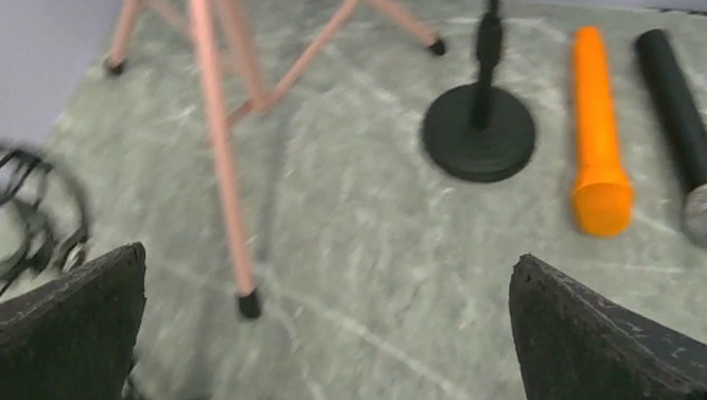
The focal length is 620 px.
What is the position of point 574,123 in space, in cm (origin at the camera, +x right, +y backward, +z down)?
(21.5, -60.2, -7.4)

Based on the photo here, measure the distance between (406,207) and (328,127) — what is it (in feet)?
0.398

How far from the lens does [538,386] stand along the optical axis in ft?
0.411

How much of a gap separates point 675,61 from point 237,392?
0.502m

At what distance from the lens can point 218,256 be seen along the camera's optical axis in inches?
22.15

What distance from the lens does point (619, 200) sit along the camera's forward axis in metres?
0.508

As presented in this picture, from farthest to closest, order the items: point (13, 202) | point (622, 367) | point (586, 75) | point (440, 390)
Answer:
1. point (586, 75)
2. point (440, 390)
3. point (13, 202)
4. point (622, 367)

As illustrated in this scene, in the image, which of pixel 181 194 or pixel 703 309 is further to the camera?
pixel 181 194

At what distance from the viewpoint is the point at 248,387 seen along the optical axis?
1.638ft

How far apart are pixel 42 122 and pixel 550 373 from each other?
658 millimetres

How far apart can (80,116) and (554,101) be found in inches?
19.54

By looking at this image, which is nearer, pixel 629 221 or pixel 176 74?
pixel 629 221

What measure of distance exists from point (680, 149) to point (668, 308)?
14.2 cm

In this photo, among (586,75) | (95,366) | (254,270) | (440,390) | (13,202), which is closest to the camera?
(95,366)

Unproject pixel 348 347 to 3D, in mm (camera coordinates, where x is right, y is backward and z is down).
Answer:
(-4, -509, 119)

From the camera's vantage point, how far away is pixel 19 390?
0.305 ft

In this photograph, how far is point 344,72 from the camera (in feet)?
2.175

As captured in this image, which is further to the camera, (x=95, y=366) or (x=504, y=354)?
(x=504, y=354)

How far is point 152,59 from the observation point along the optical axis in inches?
27.52

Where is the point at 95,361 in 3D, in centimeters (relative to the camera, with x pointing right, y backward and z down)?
(-5.0, -12.0, 3.1)

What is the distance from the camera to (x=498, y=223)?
21.81 inches

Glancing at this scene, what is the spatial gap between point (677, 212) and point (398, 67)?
30.4cm

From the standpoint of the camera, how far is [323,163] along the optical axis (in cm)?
60.5
